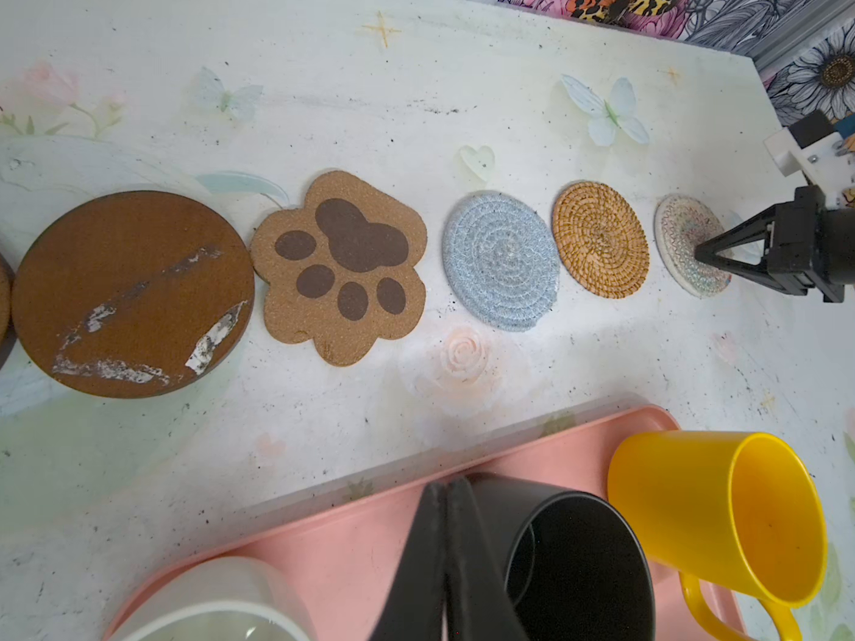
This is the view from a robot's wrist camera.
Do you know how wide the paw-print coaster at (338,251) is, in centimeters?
Around 11.7 centimetres across.
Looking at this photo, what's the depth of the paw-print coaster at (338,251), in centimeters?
About 27.8 centimetres from the camera.
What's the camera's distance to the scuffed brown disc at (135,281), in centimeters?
The camera is 22.4 centimetres from the scuffed brown disc at (135,281).
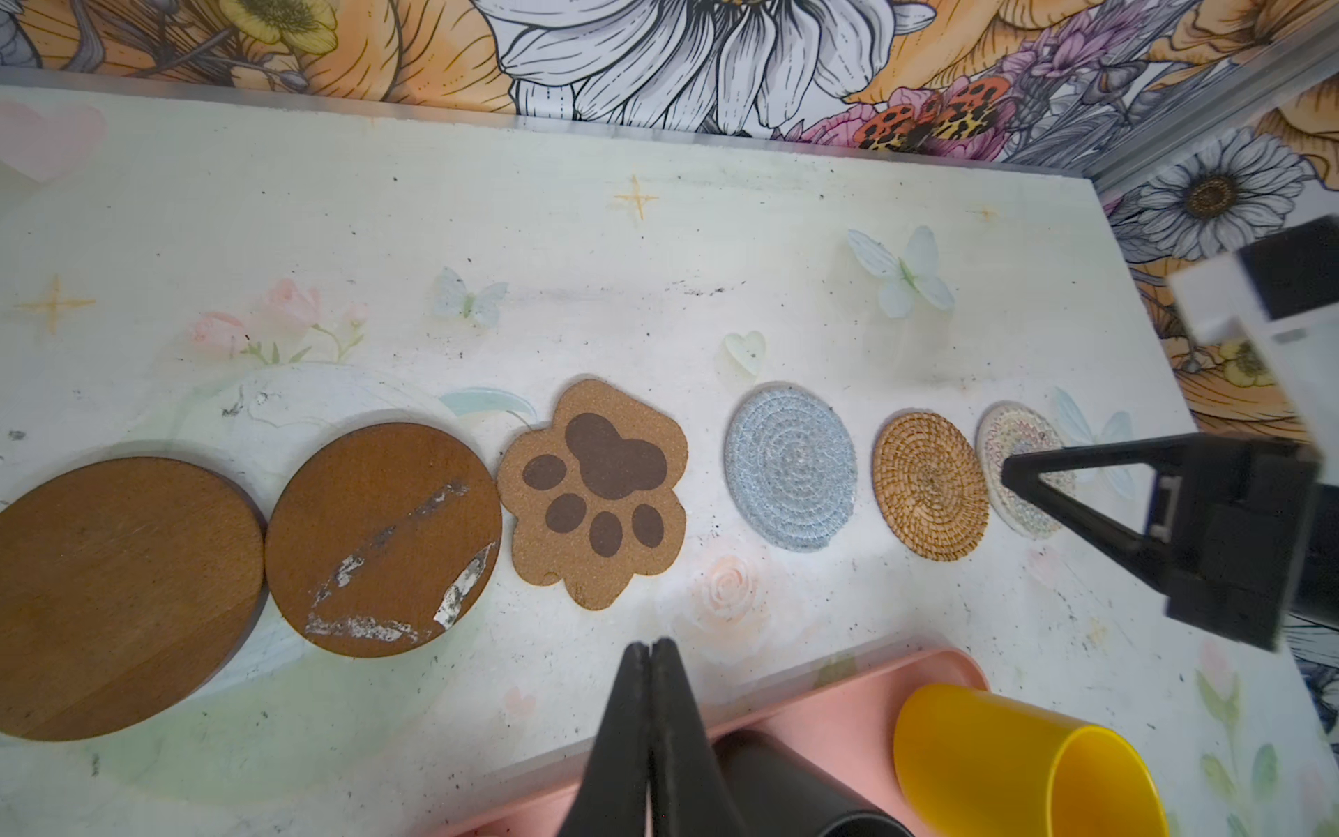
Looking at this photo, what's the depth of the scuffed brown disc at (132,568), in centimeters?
About 21.0 centimetres from the camera.
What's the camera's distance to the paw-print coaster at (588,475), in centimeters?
The camera is 28.5 centimetres from the paw-print coaster at (588,475).
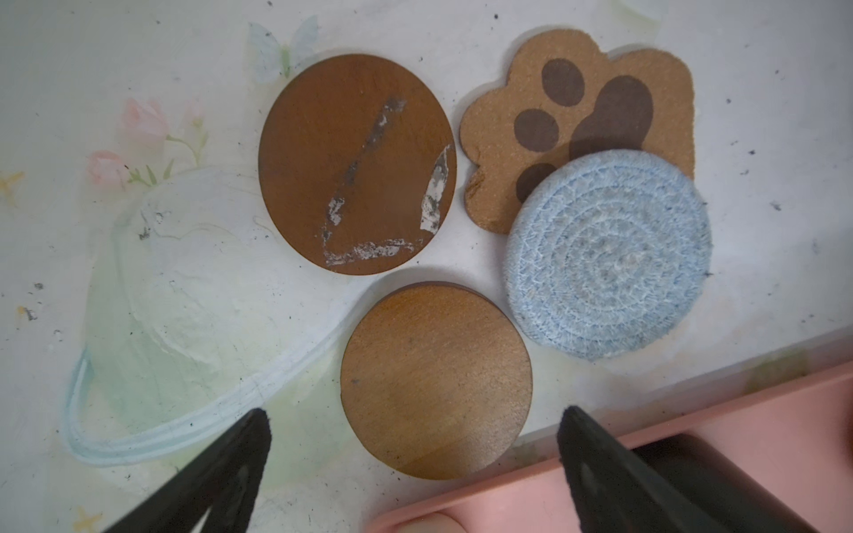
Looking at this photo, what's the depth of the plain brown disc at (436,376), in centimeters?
About 17.2 centimetres from the camera.
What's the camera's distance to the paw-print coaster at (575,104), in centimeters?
The camera is 15.7 centimetres from the paw-print coaster at (575,104).
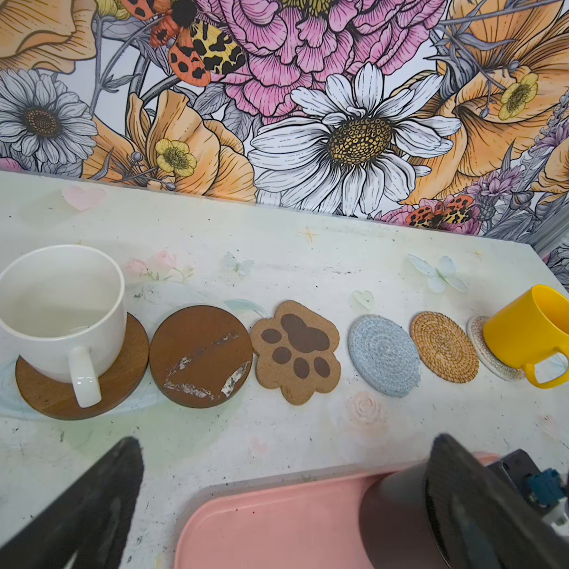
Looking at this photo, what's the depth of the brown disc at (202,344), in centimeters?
About 34.9 centimetres from the camera.
